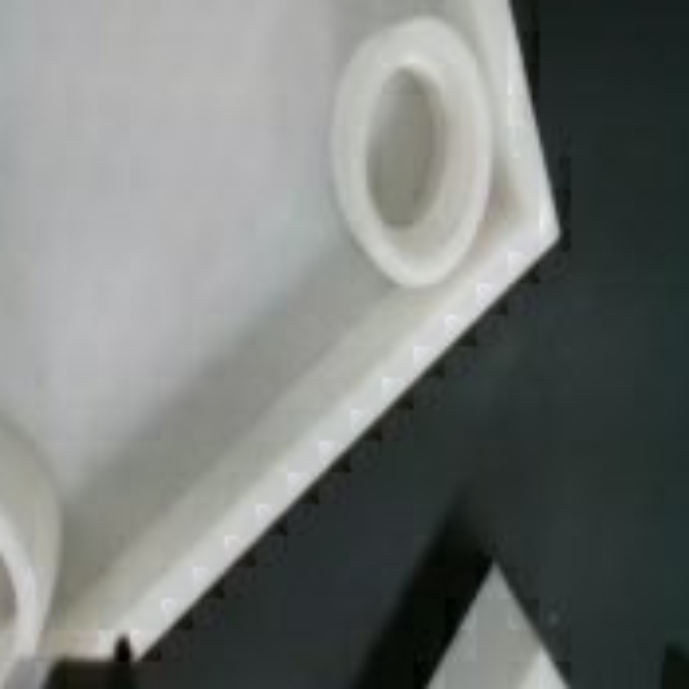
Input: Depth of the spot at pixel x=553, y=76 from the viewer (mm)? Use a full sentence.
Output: The spot at pixel x=553, y=76 appears at a camera distance of 173 mm.
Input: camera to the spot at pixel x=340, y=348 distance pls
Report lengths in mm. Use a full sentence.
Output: Measured from the camera, the spot at pixel x=340, y=348 is 166 mm away.
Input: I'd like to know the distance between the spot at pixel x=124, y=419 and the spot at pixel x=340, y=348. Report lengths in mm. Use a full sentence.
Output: From the spot at pixel x=124, y=419 to the spot at pixel x=340, y=348 it is 56 mm.
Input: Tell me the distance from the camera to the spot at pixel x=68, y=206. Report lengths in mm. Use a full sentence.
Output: Seen from the camera, the spot at pixel x=68, y=206 lies at a depth of 150 mm.
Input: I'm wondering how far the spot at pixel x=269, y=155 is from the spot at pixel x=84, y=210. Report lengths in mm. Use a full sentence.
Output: The estimated distance from the spot at pixel x=269, y=155 to the spot at pixel x=84, y=210 is 45 mm.
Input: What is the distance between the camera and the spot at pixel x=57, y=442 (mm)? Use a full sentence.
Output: From the viewpoint of this photo, the spot at pixel x=57, y=442 is 155 mm away.
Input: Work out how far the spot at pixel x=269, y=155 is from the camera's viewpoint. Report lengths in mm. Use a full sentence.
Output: The spot at pixel x=269, y=155 appears at a camera distance of 158 mm.
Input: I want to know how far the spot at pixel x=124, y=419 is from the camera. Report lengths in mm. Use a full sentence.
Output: Looking through the camera, the spot at pixel x=124, y=419 is about 158 mm away.
